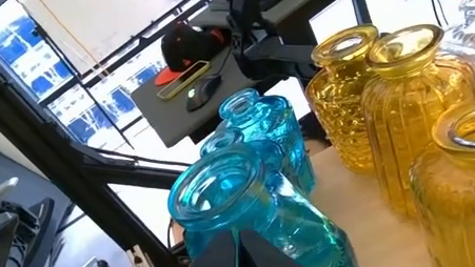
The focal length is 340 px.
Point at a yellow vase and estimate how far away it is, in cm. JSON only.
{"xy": [422, 82], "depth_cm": 17.6}
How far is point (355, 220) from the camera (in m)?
0.252
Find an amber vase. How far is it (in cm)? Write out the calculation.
Location: (334, 90)
Opposite edges: (338, 154), (342, 31)
Size in the image = √((342 - 338)² + (154 - 31)²) = 123 px
Real size ≈ 9.5 cm
Depth = focal length · real size / size in the image = 340 · 9.5 / 123 = 26.3 cm
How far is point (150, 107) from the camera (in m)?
1.060
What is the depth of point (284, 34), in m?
0.752
